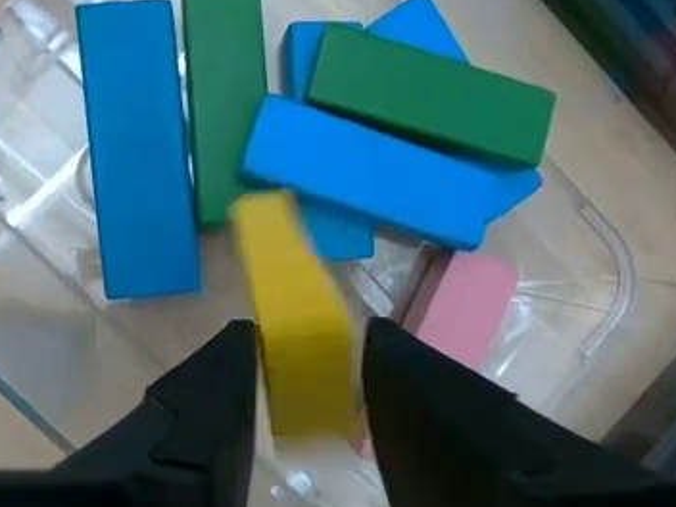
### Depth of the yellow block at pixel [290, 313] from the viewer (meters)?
0.10 meters

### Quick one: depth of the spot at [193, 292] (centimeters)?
19 centimeters

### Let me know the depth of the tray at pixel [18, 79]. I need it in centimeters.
19 centimeters

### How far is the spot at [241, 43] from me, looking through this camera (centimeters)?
19 centimeters

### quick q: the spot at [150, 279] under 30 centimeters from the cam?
yep

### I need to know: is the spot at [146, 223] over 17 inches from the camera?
nope

